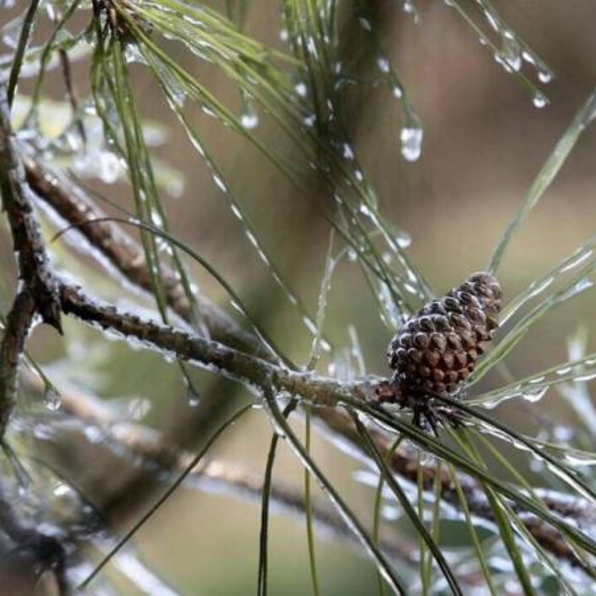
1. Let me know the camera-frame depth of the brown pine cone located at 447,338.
roughly 52.0 cm
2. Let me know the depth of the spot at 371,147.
roughly 60.7 cm
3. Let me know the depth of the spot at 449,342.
roughly 52.1 cm
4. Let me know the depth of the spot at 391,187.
roughly 62.7 cm
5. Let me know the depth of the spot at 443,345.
roughly 51.9 cm
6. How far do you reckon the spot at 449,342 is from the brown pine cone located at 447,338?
roughly 0.2 cm
